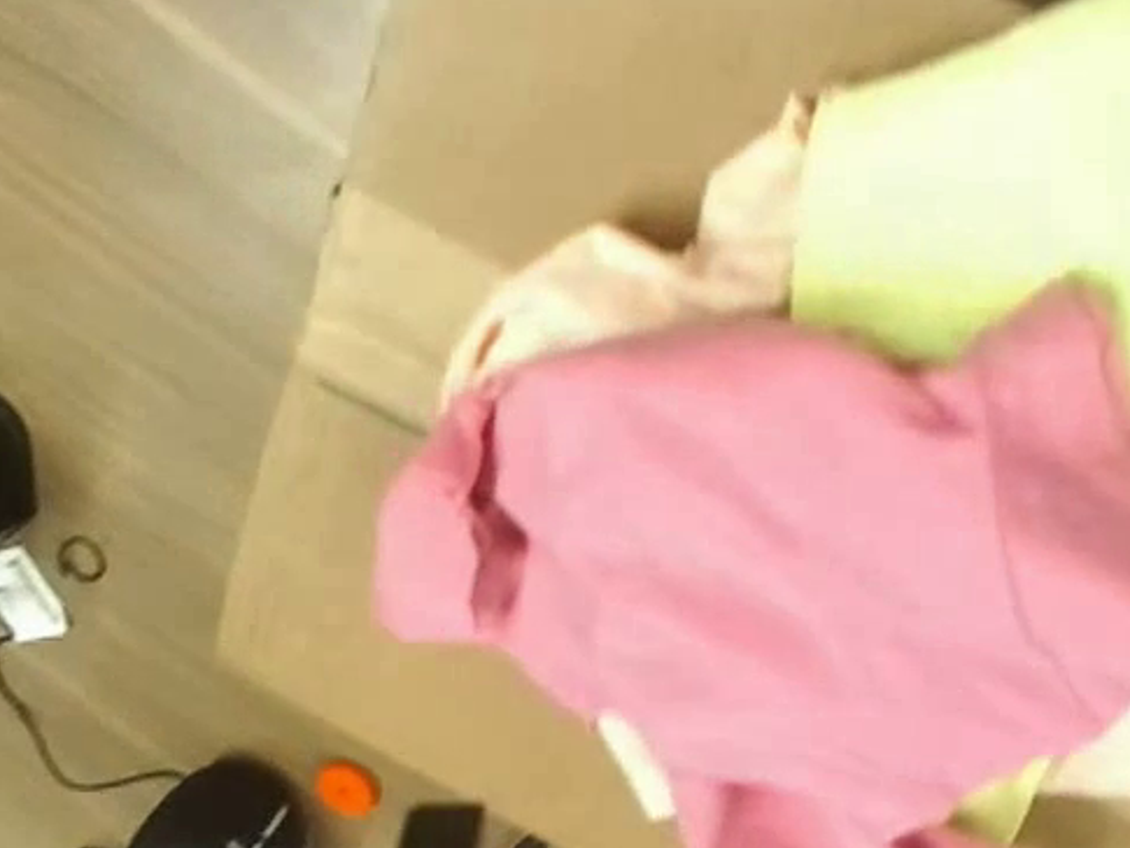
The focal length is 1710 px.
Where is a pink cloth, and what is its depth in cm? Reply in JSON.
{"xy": [823, 557], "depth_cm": 47.1}
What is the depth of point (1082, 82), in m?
0.412
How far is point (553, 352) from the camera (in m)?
0.499
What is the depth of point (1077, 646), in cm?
44.7
